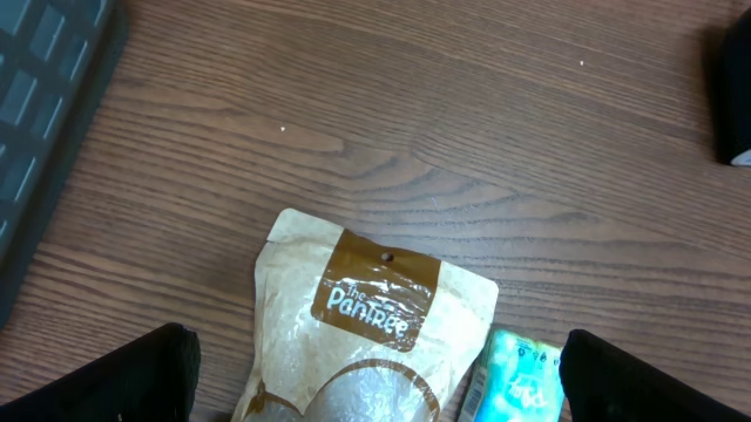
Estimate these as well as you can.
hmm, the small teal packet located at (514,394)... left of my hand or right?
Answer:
right
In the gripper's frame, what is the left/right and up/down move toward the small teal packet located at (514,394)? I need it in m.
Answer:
It's 0.084 metres right and 0.128 metres down in the gripper's frame.
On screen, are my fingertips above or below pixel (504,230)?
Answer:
In the photo, the fingertips are below pixel (504,230).
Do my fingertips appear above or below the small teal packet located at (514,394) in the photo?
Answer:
In the photo, the fingertips are above the small teal packet located at (514,394).
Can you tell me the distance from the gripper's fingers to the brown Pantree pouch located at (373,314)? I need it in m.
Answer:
Roughly 0.137 metres.
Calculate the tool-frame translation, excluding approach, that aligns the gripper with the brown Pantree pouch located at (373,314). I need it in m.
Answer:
It's 0.001 metres left and 0.084 metres down.
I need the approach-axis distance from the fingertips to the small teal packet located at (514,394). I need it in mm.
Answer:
About 87 millimetres, forward only.
